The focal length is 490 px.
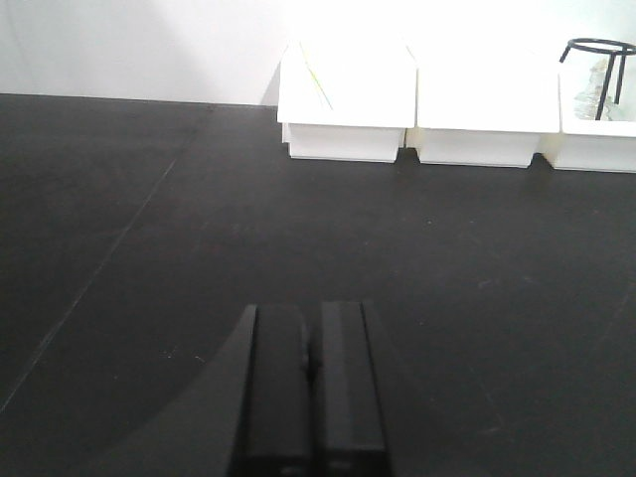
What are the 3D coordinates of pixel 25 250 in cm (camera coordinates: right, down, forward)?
(-24.1, 2.9, 42.0)

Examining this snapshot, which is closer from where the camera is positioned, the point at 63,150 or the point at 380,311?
the point at 380,311

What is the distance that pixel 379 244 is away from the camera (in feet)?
1.443

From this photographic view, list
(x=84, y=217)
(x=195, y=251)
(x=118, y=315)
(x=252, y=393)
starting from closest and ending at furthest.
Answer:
(x=252, y=393)
(x=118, y=315)
(x=195, y=251)
(x=84, y=217)

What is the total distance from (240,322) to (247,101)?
0.720 meters

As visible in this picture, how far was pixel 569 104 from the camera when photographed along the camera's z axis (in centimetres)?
55.8

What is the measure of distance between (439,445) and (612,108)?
0.687m

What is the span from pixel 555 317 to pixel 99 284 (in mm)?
344

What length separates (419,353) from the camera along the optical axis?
328 mm

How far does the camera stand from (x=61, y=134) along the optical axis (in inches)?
25.60

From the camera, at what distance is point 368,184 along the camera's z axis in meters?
0.543

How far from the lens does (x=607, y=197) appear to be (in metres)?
0.534

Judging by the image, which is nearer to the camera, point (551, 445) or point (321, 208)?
point (551, 445)

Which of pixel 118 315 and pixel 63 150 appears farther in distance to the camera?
pixel 63 150

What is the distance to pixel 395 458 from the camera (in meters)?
0.068

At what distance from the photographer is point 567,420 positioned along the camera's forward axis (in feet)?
0.946

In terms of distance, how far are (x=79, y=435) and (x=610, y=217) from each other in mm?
499

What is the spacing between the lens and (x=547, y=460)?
0.266 meters

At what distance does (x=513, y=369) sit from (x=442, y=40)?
0.541 m

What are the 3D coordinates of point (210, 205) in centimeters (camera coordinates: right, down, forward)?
(-10.0, -1.2, 49.5)

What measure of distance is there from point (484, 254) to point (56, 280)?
353mm

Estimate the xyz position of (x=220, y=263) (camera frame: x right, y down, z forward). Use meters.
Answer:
(-0.074, 0.039, 0.408)

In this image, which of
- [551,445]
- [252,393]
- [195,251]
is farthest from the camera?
[195,251]
